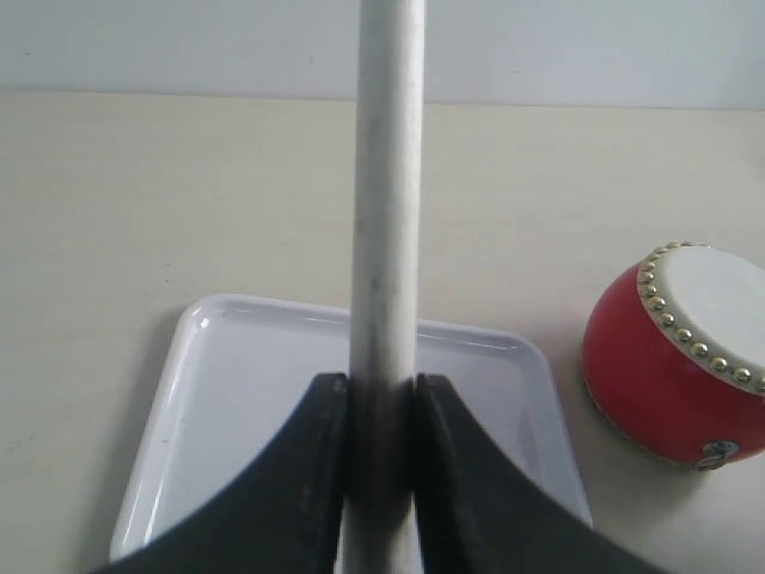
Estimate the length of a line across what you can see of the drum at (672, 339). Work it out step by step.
Real size: about 13.9 cm
Edge pixels: (672, 243), (672, 459)
Apparent size = 459 - 243 = 216 px
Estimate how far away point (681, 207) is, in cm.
62.8
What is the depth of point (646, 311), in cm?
35.8
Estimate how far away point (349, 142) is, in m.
0.582
